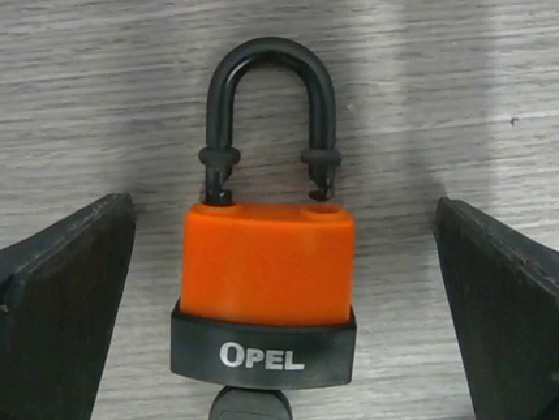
[INFO] the orange padlock at (269,264) depth (from camera): 0.133 metres
